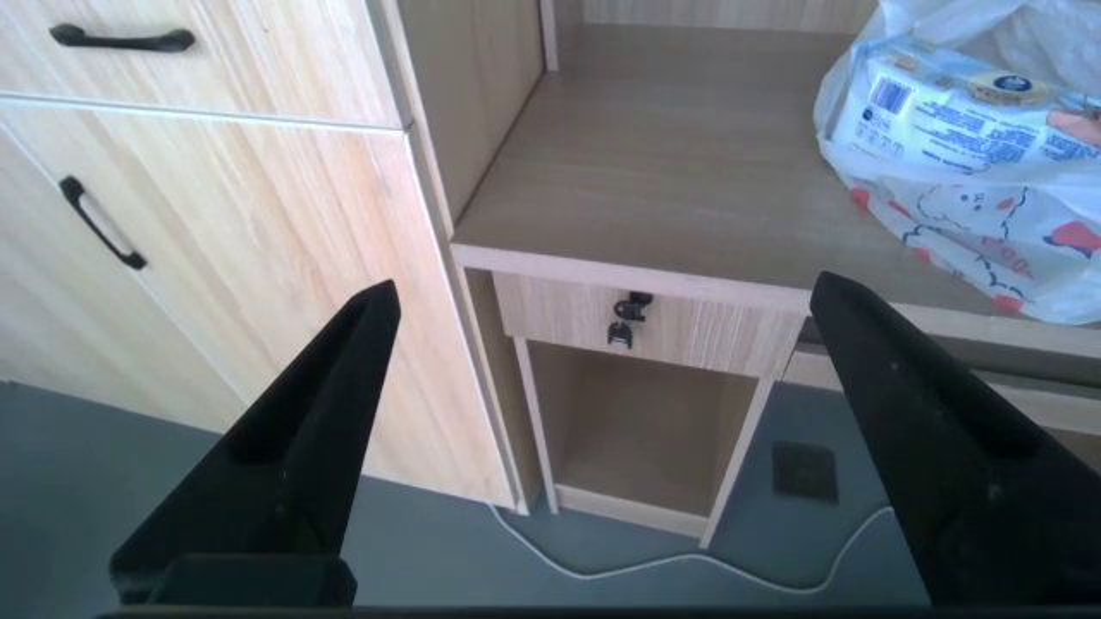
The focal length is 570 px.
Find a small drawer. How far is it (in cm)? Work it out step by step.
Pixel: (697, 334)
Edge pixels: (502, 306), (791, 347)
Size in the image = √((791 − 502)² + (347 − 306)²) = 292 px
Actual size ≈ 28.2 cm
Depth = focal length × actual size / size in the image = 570 × 28.2 / 292 = 55.0 cm
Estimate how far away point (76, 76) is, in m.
0.47
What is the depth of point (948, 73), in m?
0.46
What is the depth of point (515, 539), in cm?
102.3
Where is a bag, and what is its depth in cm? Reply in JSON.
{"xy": [960, 129], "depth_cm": 43.8}
